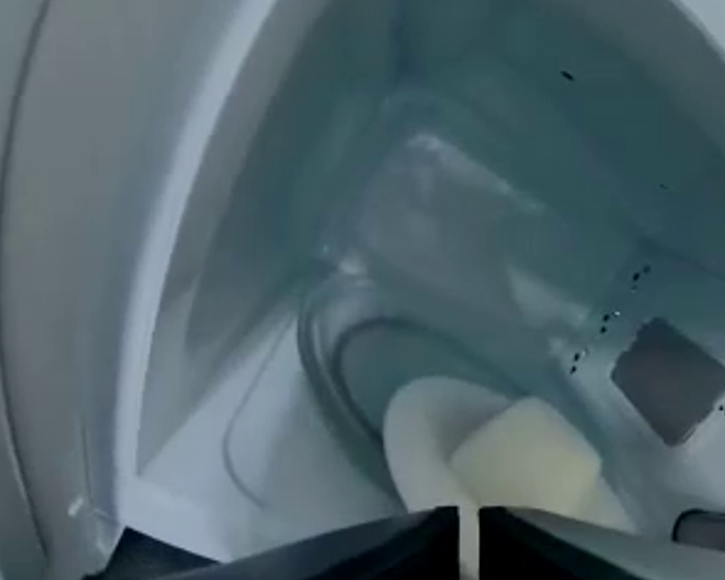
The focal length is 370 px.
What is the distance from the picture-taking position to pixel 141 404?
9.7 centimetres

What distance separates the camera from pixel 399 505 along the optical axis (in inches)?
5.56

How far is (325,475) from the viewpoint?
5.60 inches

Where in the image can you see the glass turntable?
[333, 355]

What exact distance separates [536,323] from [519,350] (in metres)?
0.036

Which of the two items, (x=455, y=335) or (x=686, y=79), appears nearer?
(x=686, y=79)

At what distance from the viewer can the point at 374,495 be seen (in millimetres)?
142

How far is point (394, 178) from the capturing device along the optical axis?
1.079 ft

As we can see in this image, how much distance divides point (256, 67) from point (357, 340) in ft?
0.617

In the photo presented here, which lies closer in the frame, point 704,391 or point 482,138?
point 704,391

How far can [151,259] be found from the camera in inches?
3.06

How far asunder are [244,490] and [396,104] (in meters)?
0.288

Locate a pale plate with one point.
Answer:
(433, 438)

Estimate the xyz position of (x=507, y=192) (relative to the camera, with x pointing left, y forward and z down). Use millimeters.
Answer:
(-128, 318, -92)

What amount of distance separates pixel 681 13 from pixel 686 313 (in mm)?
267

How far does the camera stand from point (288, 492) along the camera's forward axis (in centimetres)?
12.9

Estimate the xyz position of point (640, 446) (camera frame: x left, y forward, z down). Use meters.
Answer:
(-0.201, 0.209, 0.117)

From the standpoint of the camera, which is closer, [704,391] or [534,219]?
[704,391]

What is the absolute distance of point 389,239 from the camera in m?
0.351
